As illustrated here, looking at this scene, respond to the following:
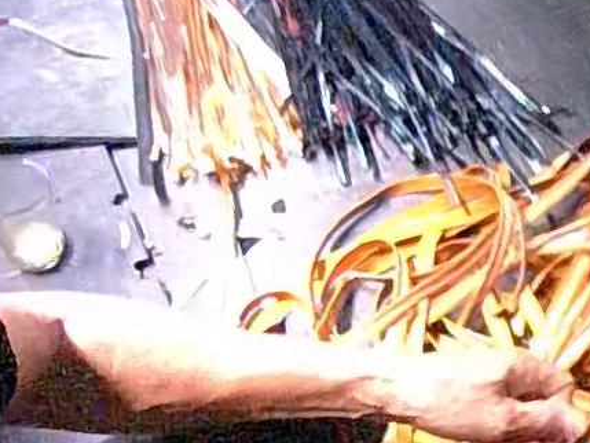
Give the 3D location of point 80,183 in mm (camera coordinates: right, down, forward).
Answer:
(-227, -41, 860)

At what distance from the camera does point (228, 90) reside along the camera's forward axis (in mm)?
973

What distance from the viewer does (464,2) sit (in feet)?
3.66

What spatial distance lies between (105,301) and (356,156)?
424 mm

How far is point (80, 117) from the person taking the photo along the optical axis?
94.4 cm

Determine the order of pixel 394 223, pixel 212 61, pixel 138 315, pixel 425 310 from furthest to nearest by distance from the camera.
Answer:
pixel 212 61, pixel 394 223, pixel 425 310, pixel 138 315

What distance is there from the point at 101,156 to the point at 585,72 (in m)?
0.60

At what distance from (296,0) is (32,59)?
344 mm

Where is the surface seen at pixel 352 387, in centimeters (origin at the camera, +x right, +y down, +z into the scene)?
(3.6, 10.3, 50.4)

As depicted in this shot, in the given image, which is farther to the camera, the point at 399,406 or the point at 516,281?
the point at 516,281

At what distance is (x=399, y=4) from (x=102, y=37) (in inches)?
15.28

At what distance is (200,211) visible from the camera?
854 mm

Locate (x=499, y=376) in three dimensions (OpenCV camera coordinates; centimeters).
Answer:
(13.2, 9.9, 51.6)

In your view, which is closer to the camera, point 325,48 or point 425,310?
point 425,310

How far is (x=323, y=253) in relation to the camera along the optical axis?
786 mm

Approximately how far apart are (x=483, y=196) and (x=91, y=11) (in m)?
0.61

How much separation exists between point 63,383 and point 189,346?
74 mm

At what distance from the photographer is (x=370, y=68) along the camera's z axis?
3.013 feet

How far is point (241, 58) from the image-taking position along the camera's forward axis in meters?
0.99

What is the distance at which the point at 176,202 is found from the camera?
0.86m

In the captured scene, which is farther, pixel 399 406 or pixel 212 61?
pixel 212 61

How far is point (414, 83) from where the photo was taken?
905 mm

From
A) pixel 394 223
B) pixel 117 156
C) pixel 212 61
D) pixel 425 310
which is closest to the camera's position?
pixel 425 310
